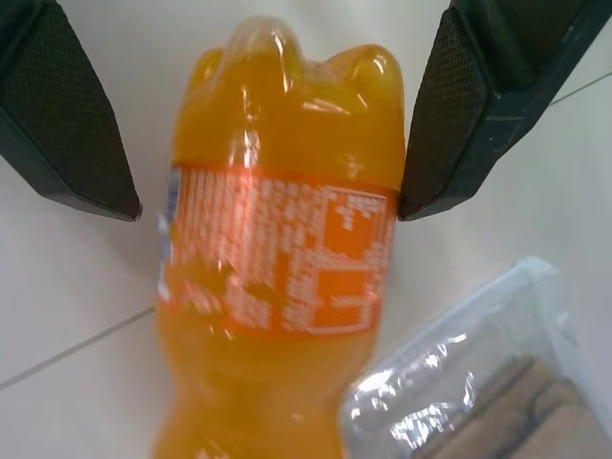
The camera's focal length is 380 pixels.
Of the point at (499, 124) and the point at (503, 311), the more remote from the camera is the point at (503, 311).
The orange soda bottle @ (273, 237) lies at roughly 8 centimeters from the camera.
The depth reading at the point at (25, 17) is 6 centimeters.
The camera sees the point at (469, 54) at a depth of 6 centimeters.
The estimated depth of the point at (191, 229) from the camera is 8 centimeters.
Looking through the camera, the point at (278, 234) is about 8 centimeters away.
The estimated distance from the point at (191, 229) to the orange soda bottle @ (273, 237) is 2 centimeters.
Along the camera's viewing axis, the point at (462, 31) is 6 centimeters out.
